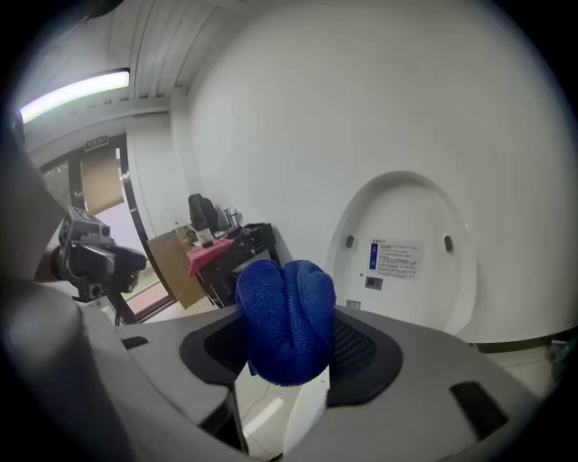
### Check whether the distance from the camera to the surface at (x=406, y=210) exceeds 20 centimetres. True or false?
True.

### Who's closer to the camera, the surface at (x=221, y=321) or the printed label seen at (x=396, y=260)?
surface at (x=221, y=321)

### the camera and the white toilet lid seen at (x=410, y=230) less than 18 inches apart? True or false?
True.

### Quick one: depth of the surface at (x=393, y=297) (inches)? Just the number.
14

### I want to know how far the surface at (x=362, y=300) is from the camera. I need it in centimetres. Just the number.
42

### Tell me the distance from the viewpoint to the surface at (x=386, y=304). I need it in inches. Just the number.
15

